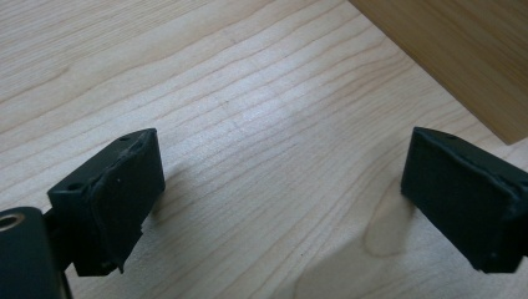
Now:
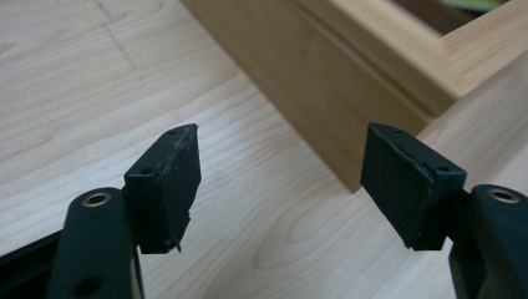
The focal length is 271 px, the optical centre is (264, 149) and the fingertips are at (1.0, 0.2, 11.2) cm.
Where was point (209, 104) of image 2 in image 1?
[276, 18]
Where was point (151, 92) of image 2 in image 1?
[194, 6]
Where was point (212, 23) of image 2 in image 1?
out of view
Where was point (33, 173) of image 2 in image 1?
[46, 116]
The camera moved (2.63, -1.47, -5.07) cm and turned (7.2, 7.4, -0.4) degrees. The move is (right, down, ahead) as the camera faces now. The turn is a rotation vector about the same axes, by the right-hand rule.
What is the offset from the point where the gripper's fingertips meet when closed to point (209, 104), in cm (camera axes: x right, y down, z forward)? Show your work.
Match in image 1: (276, 18)
Lens distortion: small
Without the rotation = (276, 18) rotated by (-7.2, -7.4, 0.4) degrees = (242, 58)
Shift in y = 58 - 104 = -46 px
Pixels from centre = 58 - 149 = -91 px
Depth = (focal length × move down - pixels from centre × move ahead) / shift = (271 × (-1.47) - (-91) × (-5.07)) / (-46) = (-398.37 - 461.37) / (-46) = -859.74 / (-46) = 18.7 cm
Right of the camera = (x - centre x) × depth / focal length = (209 - 264) × 18.7 / 271 = -3.8 cm
Down from the camera = (y - centre y) × depth / focal length = (104 - 149) × 18.7 / 271 = -3.1 cm
From the fingertips = (right, down, depth) - fingertips = (-3.8, -3.1, 18.7) - (1.0, 0.2, 11.2) = (-4.8, -3.3, 7.5) cm
Between the fingers? no
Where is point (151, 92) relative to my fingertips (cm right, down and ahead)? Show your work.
Match in image 1: (194, 6)
Lens distortion: small
Without the rotation = (194, 6) rotated by (-7.2, -7.4, 0.4) degrees = (161, 42)
Shift in y = 42 - 92 = -50 px
Pixels from centre = 42 - 149 = -107 px
Depth = (focal length × move down - pixels from centre × move ahead) / shift = (271 × (-1.47) - (-107) × (-5.07)) / (-50) = (-398.37 - 542.49) / (-50) = -940.86 / (-50) = 18.8 cm
Right of the camera = (x - centre x) × depth / focal length = (151 - 264) × 18.8 / 271 = -7.8 cm
Down from the camera = (y - centre y) × depth / focal length = (92 - 149) × 18.8 / 271 = -4.0 cm
From the fingertips = (right, down, depth) - fingertips = (-7.8, -4.0, 18.8) - (1.0, 0.2, 11.2) = (-8.8, -4.2, 7.6) cm
Between the fingers? no
